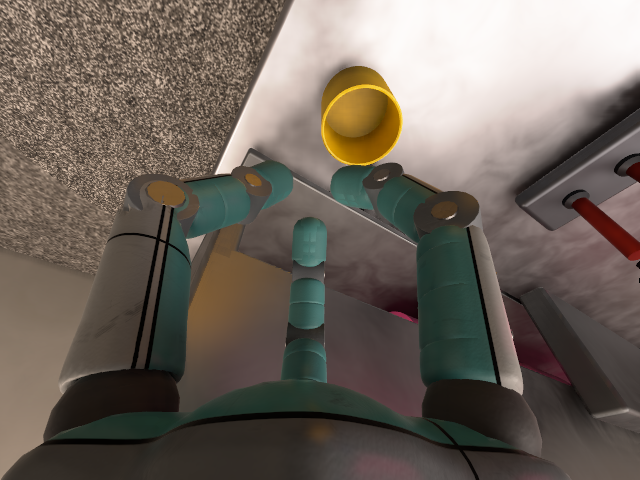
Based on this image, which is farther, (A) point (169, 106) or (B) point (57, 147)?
(B) point (57, 147)

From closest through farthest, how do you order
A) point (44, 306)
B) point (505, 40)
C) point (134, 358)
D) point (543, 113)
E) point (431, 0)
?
point (134, 358) < point (431, 0) < point (505, 40) < point (543, 113) < point (44, 306)

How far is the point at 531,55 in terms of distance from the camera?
0.287m

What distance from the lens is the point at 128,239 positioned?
62mm

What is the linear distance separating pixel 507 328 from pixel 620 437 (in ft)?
2.202

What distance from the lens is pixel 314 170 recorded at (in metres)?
0.381

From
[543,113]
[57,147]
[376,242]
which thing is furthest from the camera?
[57,147]

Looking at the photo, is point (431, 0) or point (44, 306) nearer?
point (431, 0)

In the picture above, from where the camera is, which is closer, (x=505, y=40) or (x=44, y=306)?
(x=505, y=40)

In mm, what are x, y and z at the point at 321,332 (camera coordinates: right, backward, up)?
(1, -127, -43)

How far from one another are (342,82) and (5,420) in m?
2.033

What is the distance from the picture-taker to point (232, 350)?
0.598 feet

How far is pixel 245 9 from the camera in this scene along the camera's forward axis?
87.6 centimetres

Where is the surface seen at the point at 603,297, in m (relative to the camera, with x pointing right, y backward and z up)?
(0.611, -0.590, -0.124)

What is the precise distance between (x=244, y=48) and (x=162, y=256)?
113.2 cm

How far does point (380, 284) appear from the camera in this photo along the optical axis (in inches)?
20.95

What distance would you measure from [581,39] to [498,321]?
0.387 m

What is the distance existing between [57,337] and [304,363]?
6.902 feet

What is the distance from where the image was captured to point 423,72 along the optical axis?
29.8 centimetres

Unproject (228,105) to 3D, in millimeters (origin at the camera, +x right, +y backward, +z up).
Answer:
(-360, -1078, 530)

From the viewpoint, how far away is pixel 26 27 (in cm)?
91.1

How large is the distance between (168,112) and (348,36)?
1083mm

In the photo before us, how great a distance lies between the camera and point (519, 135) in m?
0.345
